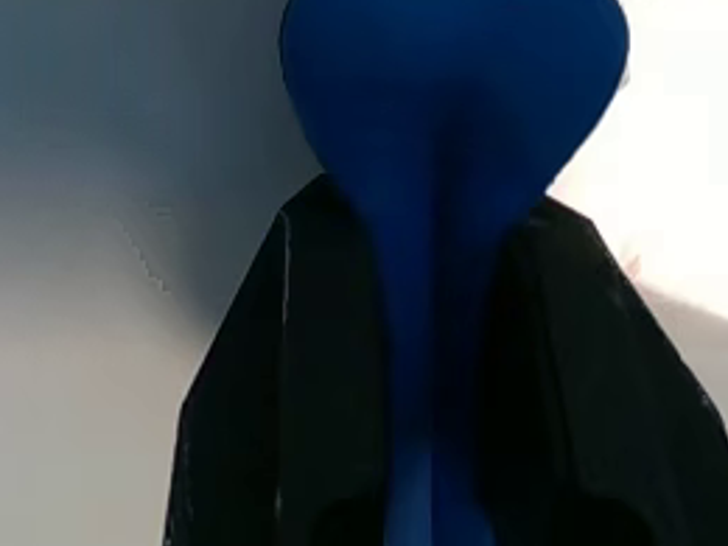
<question>Is the spot at [317, 63] in excess of 70 mm from the lens? Write 1 for yes and 0 for no.</question>
<answer>1</answer>
<question>Can you estimate how far the spot at [329, 345] is from the spot at [561, 382]? Use a full sentence.</question>
<answer>In the real scene, the spot at [561, 382] and the spot at [329, 345] are separated by 18 mm, point to point.</answer>
<question>What's the camera's distance to the spot at [469, 429]? Use a full sentence.</question>
<answer>The picture puts the spot at [469, 429] at a depth of 108 mm.</answer>
<question>Along the viewing direction, how far away is the spot at [561, 382]? Use a full sentence.</question>
<answer>The picture puts the spot at [561, 382] at a depth of 87 mm.</answer>
<question>what's the real distance the spot at [317, 63] to the spot at [567, 301]
Use a full sentence.</question>
<answer>The spot at [317, 63] and the spot at [567, 301] sit about 31 mm from each other.</answer>
<question>What depth would a depth sensor at the camera report for the spot at [721, 474]? Use a full sentence.</question>
<answer>From where the picture was taken, the spot at [721, 474] is about 83 mm away.</answer>
<question>Can you tell how far the spot at [287, 217] is from the camera? Use a full sentence.</question>
<answer>Seen from the camera, the spot at [287, 217] lies at a depth of 103 mm.</answer>
